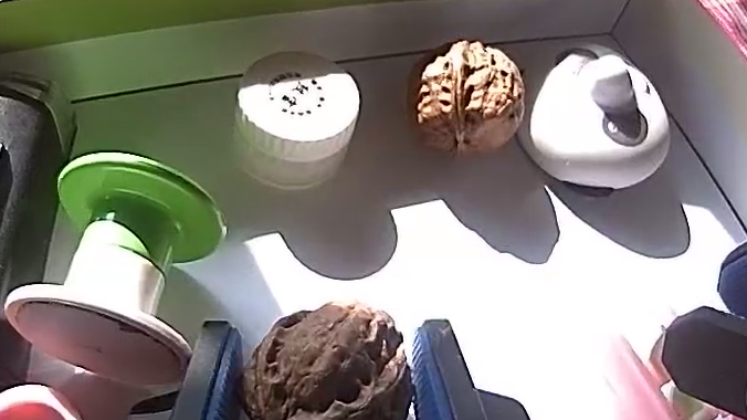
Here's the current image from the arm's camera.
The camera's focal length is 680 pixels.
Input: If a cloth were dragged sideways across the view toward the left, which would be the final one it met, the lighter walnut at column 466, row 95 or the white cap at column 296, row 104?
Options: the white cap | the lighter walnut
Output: the white cap
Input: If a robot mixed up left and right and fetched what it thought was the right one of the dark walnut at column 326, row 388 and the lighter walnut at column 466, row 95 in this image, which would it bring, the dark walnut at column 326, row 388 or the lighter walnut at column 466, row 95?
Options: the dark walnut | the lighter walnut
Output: the dark walnut
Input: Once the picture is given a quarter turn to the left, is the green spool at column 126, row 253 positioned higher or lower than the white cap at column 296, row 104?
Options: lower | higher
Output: lower
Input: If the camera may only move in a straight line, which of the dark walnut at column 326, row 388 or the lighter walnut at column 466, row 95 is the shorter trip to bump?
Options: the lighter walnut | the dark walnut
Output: the dark walnut
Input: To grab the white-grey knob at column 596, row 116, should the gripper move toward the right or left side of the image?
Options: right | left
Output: right
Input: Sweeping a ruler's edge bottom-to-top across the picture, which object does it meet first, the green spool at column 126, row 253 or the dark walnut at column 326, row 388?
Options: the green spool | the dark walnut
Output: the dark walnut
